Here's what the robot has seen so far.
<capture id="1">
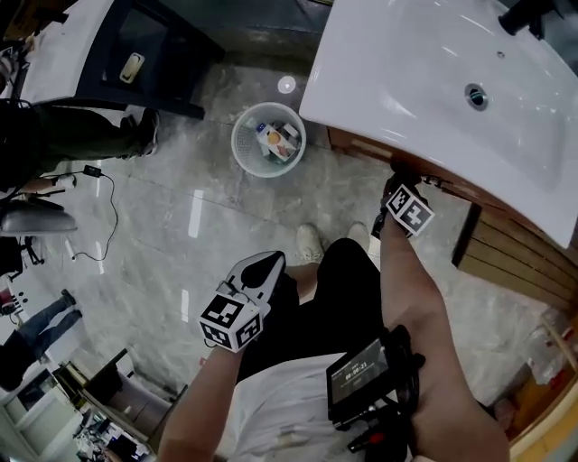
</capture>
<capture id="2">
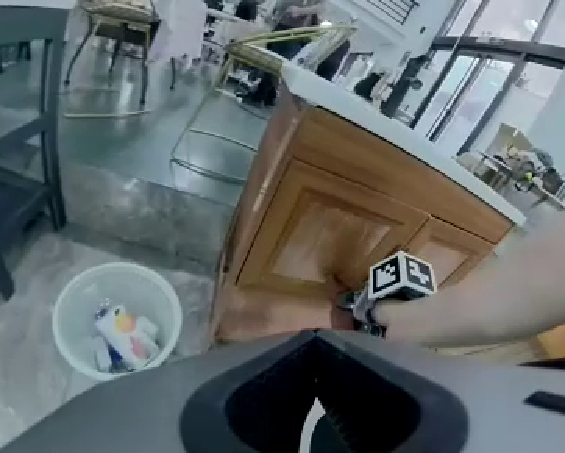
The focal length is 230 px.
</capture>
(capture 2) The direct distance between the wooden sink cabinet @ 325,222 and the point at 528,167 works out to two hundred eighteen centimetres.
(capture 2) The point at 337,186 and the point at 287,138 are ten centimetres apart.
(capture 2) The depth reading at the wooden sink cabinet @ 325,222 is thirty-eight centimetres.
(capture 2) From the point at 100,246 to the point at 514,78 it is four hundred seventy-nine centimetres.
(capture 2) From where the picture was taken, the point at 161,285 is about fifty-five centimetres away.
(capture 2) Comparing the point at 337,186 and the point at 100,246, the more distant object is the point at 100,246.
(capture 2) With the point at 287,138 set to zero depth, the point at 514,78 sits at one hundred eighty-three centimetres.
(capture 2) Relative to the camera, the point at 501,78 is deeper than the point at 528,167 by one hundred two centimetres.
